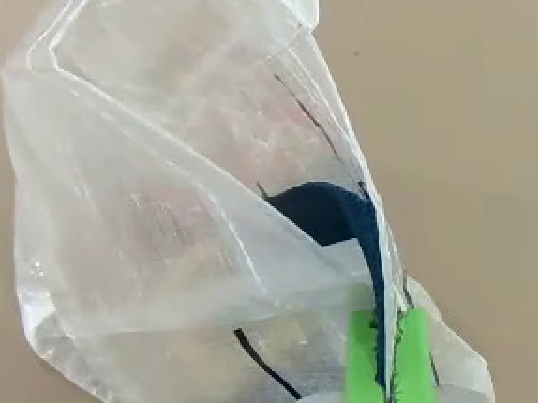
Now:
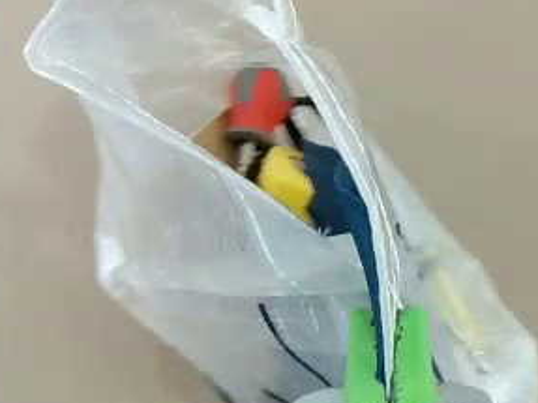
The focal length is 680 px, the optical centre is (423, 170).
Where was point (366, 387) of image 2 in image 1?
moved
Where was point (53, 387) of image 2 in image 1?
out of view
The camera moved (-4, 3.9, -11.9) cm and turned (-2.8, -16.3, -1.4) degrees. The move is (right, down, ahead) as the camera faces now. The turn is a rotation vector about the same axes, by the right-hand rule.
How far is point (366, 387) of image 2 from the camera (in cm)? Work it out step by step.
In image 1: it moved, so can't triangulate
Estimated depth ≈ 12.2 cm
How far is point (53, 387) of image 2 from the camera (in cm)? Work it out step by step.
In image 1: out of view, so can't triangulate
Estimated depth ≈ 39.4 cm
